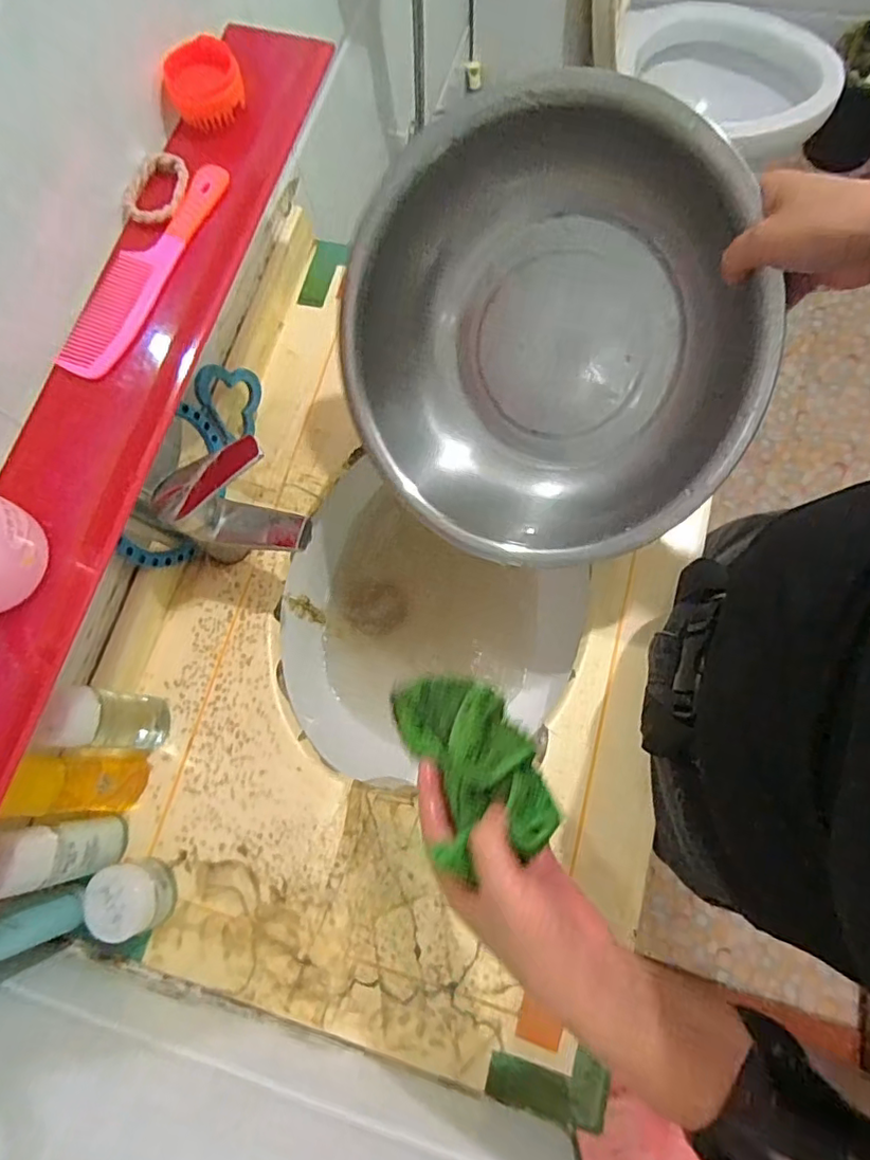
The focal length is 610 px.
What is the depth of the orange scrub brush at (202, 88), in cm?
48.7
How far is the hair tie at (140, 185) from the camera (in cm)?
47.2
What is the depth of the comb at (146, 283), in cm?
45.5
